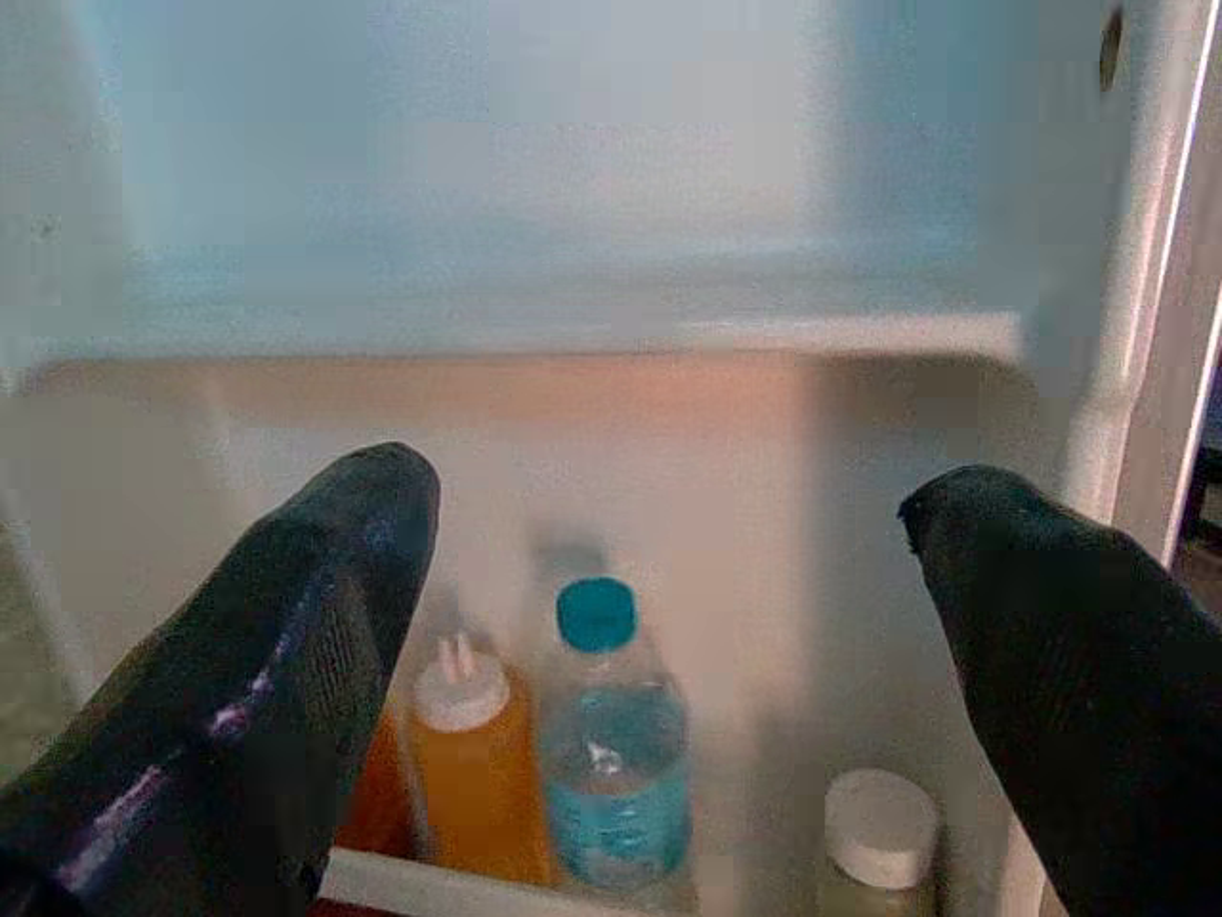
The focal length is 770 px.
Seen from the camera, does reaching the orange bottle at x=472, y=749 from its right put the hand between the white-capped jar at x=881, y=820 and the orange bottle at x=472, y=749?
yes

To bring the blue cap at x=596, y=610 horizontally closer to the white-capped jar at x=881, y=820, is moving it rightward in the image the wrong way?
no

